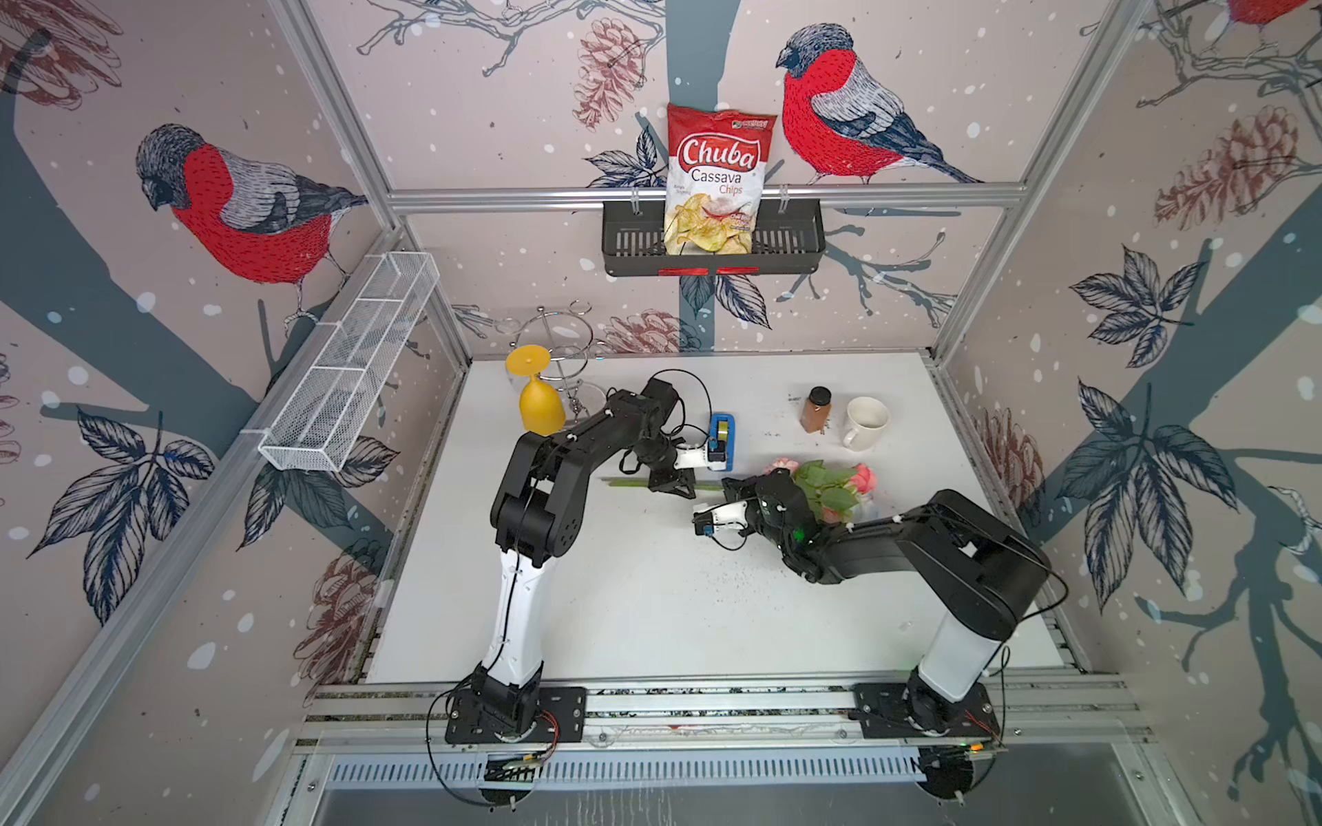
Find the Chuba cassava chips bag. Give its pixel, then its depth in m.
(715, 160), 0.844 m
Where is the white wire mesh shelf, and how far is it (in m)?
(317, 422), 0.717 m
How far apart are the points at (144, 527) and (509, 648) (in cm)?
41.1
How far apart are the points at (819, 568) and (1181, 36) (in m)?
0.86
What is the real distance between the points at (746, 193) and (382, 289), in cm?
67.4
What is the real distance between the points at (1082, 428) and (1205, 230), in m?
0.33
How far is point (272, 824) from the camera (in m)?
0.68
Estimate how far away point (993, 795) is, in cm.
69.4
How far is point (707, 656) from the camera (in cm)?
82.5
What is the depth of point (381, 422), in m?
0.96
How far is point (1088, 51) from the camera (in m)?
0.78
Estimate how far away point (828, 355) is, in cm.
128.2
